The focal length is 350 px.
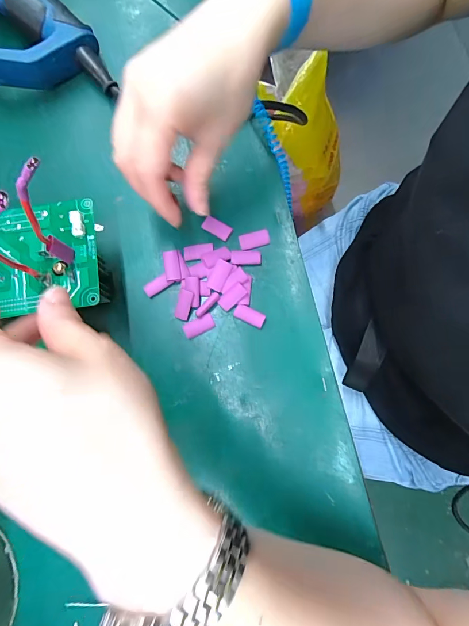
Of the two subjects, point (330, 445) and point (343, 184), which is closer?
point (330, 445)

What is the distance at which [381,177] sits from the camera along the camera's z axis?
3.924 feet

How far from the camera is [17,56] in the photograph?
293mm

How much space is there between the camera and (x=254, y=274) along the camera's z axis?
0.956 feet

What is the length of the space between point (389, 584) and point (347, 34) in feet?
1.232

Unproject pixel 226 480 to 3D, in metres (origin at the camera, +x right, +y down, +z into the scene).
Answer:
(-0.006, 0.126, 0.262)

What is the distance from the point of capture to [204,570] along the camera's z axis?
0.377 ft

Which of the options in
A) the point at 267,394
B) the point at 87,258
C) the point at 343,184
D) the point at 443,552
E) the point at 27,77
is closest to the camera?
the point at 87,258

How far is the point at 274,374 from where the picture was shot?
27.6 centimetres

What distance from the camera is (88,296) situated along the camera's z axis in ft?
0.785

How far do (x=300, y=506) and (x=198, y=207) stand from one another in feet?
0.762

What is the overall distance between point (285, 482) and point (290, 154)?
0.509m

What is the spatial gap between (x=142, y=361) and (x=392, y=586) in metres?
0.220

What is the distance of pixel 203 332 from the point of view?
11.15 inches

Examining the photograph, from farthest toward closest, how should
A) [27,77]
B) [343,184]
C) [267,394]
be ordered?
[343,184] → [27,77] → [267,394]

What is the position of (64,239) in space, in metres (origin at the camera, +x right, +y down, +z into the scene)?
(-0.122, -0.053, 0.249)

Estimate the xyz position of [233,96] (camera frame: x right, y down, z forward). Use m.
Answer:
(-0.001, -0.130, 0.209)

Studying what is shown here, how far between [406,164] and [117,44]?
109.3 centimetres

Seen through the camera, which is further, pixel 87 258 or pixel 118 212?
pixel 118 212

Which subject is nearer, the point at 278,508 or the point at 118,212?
the point at 278,508

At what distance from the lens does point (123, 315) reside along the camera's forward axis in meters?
0.288

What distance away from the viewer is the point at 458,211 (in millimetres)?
191

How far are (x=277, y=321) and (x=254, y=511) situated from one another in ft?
0.470
